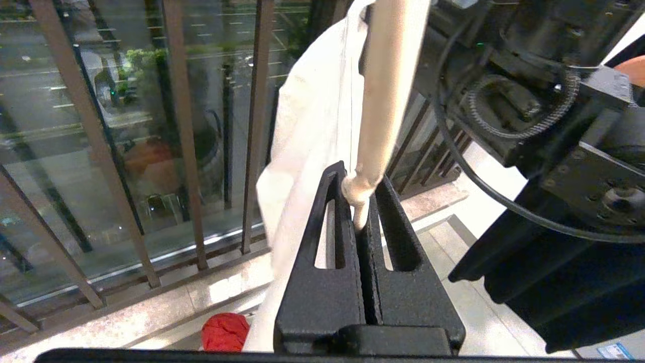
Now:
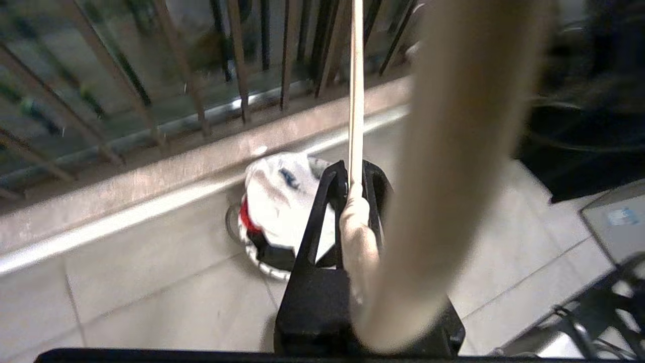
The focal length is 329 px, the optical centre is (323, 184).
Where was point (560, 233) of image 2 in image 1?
out of view
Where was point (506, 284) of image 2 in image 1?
out of view
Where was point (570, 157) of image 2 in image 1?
[557, 301]
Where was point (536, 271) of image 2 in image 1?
out of view
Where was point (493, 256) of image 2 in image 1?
out of view
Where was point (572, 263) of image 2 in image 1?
out of view
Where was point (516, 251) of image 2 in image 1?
out of view
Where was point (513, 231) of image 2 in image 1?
out of view
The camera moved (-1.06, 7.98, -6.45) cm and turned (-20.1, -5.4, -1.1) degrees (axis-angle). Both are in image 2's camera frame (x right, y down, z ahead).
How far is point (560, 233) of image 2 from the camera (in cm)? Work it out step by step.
In image 1: out of view, so can't triangulate
Estimated depth ≈ 136.5 cm
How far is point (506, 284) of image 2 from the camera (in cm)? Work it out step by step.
In image 1: out of view, so can't triangulate
Estimated depth ≈ 125.6 cm
